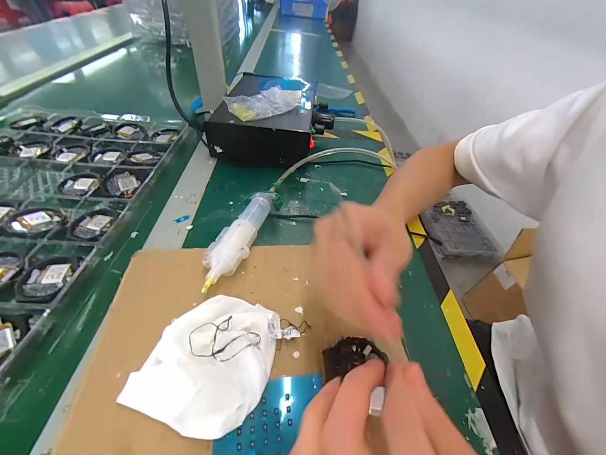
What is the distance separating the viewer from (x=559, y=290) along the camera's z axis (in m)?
0.27

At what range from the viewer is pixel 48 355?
0.691 feet

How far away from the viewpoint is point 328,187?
389 mm

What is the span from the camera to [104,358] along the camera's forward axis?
19.5 centimetres

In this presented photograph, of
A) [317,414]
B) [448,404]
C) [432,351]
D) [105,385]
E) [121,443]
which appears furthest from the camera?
[432,351]

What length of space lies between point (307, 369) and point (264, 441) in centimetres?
5.3

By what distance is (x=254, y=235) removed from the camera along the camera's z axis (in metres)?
0.28

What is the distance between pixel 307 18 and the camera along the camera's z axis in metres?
1.52

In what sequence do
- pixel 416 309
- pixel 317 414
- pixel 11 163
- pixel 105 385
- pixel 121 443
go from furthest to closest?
pixel 11 163, pixel 416 309, pixel 105 385, pixel 121 443, pixel 317 414

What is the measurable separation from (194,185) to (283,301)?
0.22 meters

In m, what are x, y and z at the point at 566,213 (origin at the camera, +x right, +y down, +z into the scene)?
(0.272, -0.015, 0.262)

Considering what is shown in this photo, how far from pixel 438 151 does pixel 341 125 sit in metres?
0.20

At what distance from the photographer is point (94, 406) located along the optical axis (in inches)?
6.89

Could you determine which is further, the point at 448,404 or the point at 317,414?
the point at 448,404

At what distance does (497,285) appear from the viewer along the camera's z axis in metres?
1.04

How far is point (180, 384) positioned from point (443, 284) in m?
0.27

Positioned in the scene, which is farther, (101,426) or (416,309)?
(416,309)

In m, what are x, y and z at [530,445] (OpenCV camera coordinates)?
(0.263, 0.251, 0.295)

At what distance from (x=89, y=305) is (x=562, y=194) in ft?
1.59

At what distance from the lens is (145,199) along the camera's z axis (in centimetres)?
33.9

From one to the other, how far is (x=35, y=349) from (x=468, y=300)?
1285mm

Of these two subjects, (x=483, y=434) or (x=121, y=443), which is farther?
(x=483, y=434)

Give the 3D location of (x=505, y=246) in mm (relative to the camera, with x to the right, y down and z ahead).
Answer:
(1054, 101, 1326)
